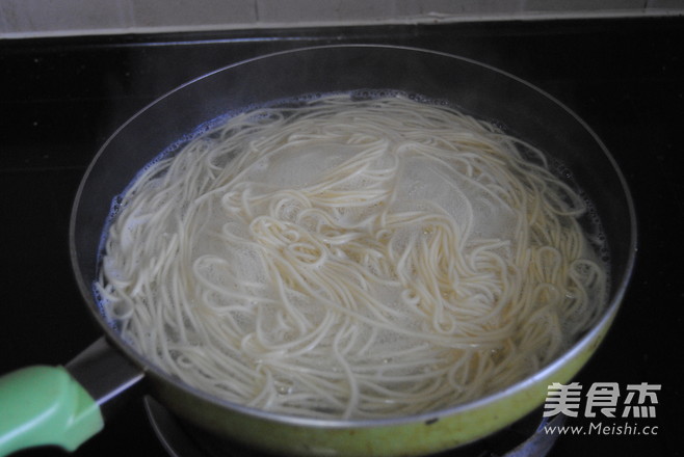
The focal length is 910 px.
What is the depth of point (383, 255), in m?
0.506
